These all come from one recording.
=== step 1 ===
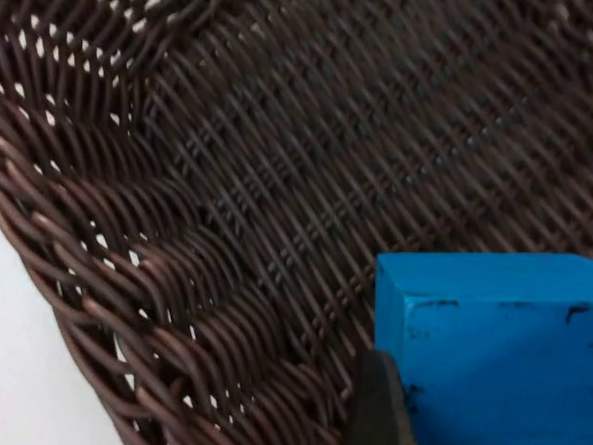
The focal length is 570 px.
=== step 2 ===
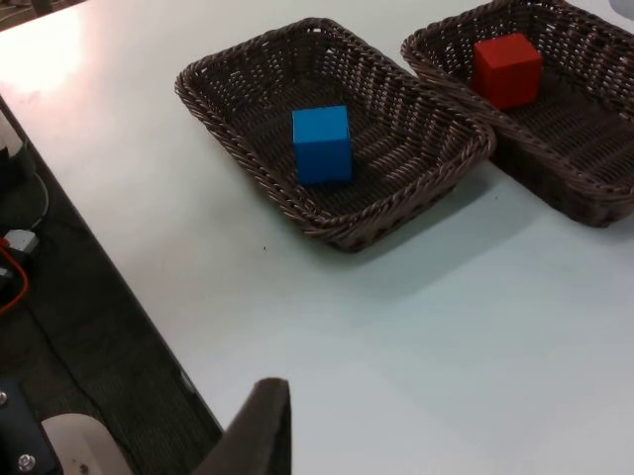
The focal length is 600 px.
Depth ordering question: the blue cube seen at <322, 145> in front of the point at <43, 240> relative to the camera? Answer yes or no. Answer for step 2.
yes

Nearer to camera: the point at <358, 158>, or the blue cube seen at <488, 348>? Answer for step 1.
It's the blue cube seen at <488, 348>.

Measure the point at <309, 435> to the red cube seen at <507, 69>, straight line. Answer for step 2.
Looks like 15.1 in.

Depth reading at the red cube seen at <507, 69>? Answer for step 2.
I'd estimate 22.5 in.

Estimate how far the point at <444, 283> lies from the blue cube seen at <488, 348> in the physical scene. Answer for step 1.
I'd say 0.6 in.

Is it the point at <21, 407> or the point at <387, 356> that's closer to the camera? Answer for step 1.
It looks like the point at <387, 356> is nearer.

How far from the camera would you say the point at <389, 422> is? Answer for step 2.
Maybe 16.3 in.

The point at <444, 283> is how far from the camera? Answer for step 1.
It's 4.4 in away.

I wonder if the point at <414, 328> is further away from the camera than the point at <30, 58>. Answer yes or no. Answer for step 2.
no

